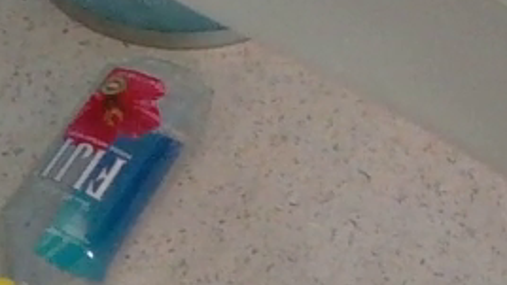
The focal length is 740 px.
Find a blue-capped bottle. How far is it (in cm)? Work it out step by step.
Pixel: (70, 216)
Endpoints: (45, 155), (135, 221)
Apparent size = √((135 - 45)² + (221 - 155)²) = 112 px
True size ≈ 5.3 cm
Distance from the camera = focal length × true size / apparent size = 740 × 5.3 / 112 = 35.0 cm
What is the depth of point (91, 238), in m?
0.330
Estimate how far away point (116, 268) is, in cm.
37.1
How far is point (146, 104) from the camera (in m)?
0.372
